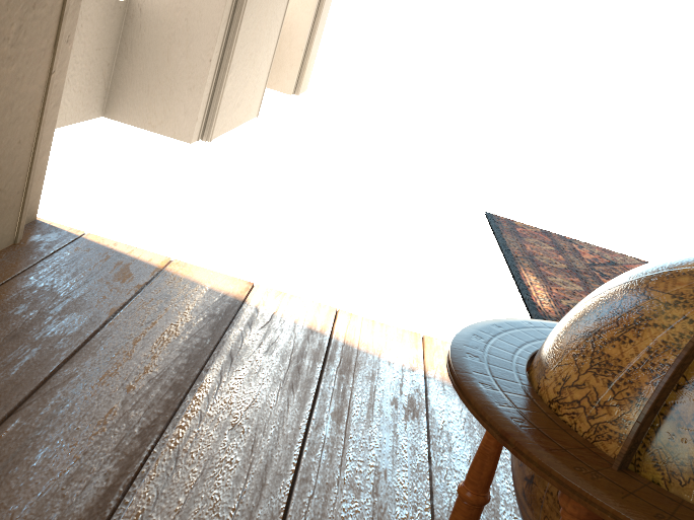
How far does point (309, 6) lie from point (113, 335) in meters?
13.1

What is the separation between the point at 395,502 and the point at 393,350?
1644mm

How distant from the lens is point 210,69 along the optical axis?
8812mm

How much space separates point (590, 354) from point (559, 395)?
104 millimetres

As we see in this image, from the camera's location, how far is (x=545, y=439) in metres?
1.63

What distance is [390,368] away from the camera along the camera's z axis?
4606mm

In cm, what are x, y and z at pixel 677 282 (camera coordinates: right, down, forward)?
(66, 4, 178)

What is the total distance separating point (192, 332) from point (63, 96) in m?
4.21

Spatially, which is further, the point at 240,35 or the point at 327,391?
the point at 240,35

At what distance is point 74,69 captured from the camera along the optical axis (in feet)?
25.5

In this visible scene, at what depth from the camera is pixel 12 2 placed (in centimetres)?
387

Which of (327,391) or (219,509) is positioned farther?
(327,391)

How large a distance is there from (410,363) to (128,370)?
164 centimetres

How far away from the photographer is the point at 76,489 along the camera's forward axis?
2.79 meters

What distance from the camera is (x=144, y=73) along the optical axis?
8.81 m

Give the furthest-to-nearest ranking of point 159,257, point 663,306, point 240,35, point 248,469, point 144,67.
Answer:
point 240,35
point 144,67
point 159,257
point 248,469
point 663,306

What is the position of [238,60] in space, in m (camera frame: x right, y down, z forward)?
(-1.15, -2.14, 9.68)

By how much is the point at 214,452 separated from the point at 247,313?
1555mm

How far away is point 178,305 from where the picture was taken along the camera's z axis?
180 inches

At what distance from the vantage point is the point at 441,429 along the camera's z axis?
4043 millimetres

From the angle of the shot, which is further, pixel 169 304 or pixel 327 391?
pixel 169 304

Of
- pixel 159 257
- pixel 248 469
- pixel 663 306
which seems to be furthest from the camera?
pixel 159 257

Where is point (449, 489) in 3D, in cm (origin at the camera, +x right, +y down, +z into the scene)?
(40, 90, 351)
